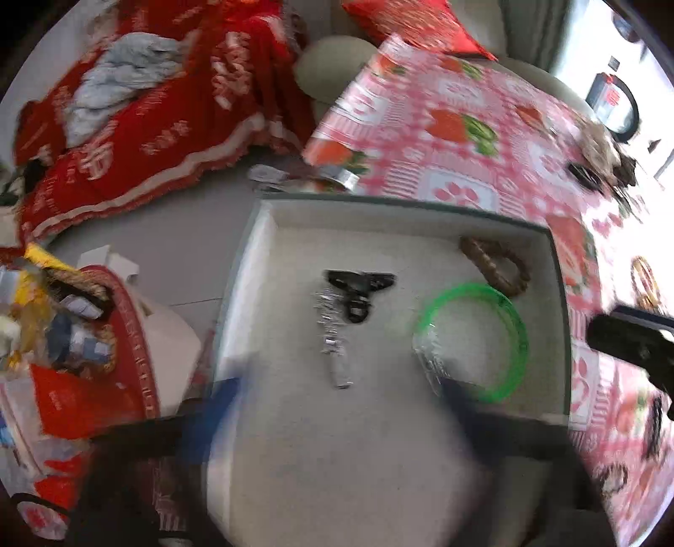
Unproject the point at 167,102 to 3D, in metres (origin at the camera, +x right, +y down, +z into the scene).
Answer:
(-0.586, -0.632, 0.567)

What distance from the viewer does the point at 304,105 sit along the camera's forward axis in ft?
2.143

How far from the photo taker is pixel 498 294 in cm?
14.9

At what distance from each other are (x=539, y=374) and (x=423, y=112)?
293 mm

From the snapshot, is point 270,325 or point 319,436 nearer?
point 319,436

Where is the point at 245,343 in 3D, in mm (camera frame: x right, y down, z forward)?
(-61, 36, 159)

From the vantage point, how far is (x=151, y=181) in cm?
79.9

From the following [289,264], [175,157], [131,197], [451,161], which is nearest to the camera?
[289,264]

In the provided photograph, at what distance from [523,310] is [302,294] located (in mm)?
158

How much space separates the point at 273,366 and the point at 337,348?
0.043m

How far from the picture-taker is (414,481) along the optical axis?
121mm

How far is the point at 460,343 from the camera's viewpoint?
0.149m

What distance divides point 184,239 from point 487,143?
0.991m

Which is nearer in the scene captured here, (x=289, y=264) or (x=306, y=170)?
(x=289, y=264)

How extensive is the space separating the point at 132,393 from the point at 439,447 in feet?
1.639

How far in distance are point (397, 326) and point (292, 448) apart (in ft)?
0.331

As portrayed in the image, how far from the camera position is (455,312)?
15.7cm

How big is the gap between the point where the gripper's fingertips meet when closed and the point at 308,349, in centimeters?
3.3

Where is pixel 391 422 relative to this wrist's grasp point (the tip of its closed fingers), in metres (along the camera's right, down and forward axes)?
(0.030, 0.044, 0.006)

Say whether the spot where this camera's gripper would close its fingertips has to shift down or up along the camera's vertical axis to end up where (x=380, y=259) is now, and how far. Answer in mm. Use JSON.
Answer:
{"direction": "up", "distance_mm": 54}

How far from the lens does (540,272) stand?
150mm

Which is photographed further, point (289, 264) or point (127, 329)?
point (127, 329)

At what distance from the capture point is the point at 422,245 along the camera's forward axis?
17.5 cm

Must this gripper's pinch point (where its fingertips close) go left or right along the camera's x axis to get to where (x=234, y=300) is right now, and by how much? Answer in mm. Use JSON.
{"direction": "left", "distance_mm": 61}

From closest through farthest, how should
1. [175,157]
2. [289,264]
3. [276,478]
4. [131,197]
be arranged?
1. [276,478]
2. [289,264]
3. [175,157]
4. [131,197]

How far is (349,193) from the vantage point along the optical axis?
0.679 feet

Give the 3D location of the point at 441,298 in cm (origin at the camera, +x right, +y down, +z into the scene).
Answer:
(6.3, 0.7, 15.2)
